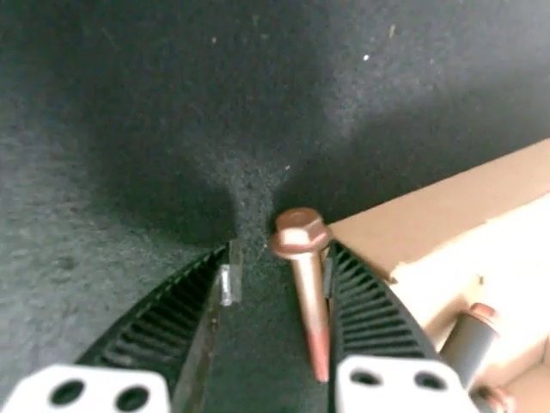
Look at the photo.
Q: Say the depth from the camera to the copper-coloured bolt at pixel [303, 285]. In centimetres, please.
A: 13.0
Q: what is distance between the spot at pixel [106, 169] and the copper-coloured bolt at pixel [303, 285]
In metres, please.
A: 0.071
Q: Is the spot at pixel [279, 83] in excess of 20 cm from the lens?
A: No
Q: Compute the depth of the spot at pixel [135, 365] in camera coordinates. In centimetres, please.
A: 7.7
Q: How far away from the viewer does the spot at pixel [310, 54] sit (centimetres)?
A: 11.5
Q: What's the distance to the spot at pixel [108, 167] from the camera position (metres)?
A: 0.103
